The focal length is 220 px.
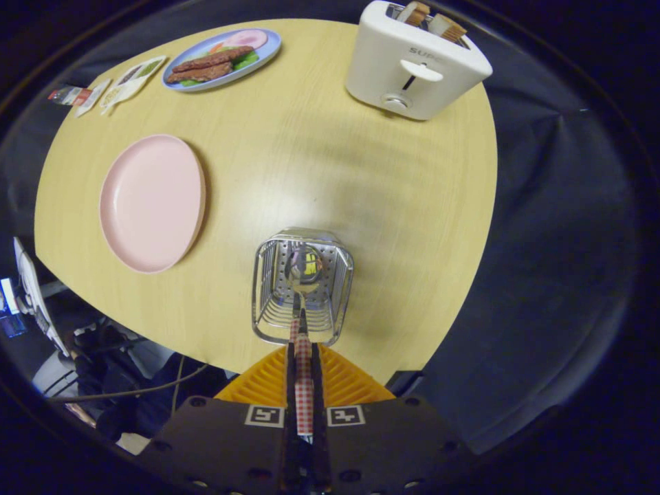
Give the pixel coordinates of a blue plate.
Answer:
[222,58]

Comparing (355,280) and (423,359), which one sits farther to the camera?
(423,359)

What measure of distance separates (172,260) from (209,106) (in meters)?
0.256

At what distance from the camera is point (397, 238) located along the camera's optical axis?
26.3 centimetres

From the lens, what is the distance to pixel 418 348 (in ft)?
0.967

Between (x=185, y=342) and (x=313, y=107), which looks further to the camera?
(x=185, y=342)

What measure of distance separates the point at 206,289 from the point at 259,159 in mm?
205

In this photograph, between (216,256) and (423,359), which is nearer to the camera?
(216,256)

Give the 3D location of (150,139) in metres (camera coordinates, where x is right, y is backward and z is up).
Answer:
(-0.240, -0.188, 0.176)

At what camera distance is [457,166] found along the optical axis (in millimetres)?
250

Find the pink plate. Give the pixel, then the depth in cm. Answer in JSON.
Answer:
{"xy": [151, 202], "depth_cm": 22.9}

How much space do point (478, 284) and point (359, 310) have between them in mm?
229

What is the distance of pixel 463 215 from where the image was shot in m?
0.262

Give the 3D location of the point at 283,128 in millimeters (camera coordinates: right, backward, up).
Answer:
(-53, -231, 168)

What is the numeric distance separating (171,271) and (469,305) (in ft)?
1.597

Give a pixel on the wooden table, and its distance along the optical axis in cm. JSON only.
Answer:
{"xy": [312, 166], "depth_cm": 24.3}

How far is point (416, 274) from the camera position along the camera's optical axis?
27.2 centimetres

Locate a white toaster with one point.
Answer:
(415, 65)

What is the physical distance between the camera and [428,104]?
0.608 ft

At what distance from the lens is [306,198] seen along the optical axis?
9.81 inches

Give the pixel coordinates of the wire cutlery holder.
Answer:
(331, 286)

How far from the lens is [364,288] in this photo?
27.1 cm
